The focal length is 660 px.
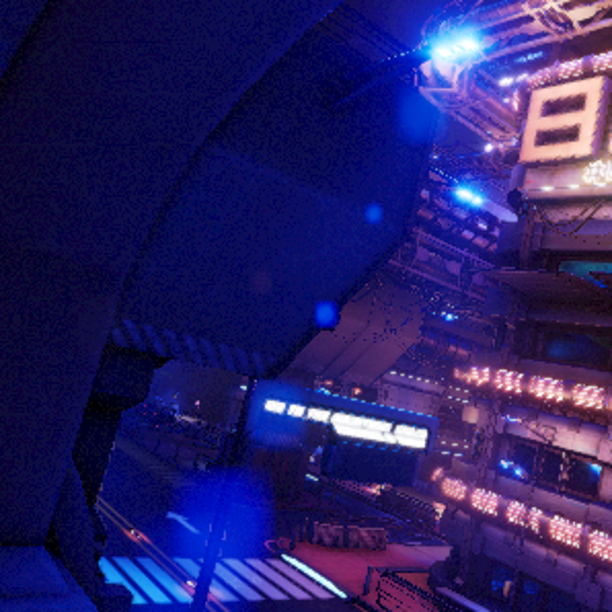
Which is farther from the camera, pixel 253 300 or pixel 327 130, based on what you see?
pixel 253 300

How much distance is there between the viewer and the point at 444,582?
27159 millimetres

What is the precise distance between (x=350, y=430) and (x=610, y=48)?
2622 centimetres

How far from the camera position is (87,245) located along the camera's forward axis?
371 inches

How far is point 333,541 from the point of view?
102 ft

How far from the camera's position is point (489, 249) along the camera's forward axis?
130 ft

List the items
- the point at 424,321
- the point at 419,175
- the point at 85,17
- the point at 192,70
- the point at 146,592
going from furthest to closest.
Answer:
1. the point at 424,321
2. the point at 146,592
3. the point at 419,175
4. the point at 192,70
5. the point at 85,17

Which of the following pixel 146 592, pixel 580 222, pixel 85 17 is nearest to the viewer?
pixel 85 17

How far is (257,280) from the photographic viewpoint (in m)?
12.7

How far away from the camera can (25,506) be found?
9409 millimetres

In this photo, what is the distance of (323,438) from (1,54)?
5601 centimetres

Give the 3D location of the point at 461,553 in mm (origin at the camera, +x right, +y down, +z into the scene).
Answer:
(6224, 9674, 26414)

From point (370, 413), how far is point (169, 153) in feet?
25.5

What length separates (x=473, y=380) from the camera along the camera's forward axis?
1087 inches

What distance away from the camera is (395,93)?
1229cm

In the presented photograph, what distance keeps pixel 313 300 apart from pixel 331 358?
26.9 meters

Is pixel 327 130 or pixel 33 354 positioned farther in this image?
pixel 327 130

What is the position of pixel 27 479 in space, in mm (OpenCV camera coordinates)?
(-3712, 2294, 9387)

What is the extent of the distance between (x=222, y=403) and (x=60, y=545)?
5838 cm

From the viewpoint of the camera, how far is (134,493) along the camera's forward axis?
110 feet

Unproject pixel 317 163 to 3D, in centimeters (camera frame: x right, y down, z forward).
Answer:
(23, -253, 1137)

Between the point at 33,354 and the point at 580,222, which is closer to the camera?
the point at 33,354

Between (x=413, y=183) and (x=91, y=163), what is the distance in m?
6.36
